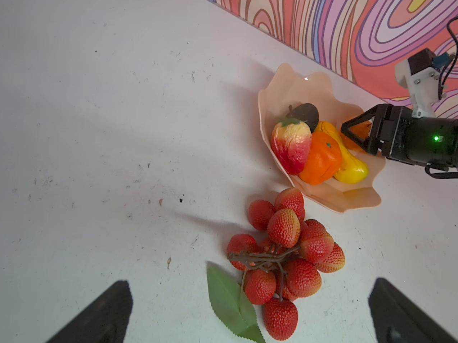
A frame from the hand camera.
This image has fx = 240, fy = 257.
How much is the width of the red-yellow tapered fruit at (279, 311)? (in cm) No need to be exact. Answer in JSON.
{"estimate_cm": 4}
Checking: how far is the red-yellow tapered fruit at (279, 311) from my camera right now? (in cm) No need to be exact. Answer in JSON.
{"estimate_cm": 26}
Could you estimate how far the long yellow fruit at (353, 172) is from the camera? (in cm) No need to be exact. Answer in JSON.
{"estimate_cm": 38}
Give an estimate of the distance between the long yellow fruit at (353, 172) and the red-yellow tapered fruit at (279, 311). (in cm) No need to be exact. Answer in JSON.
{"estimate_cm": 23}
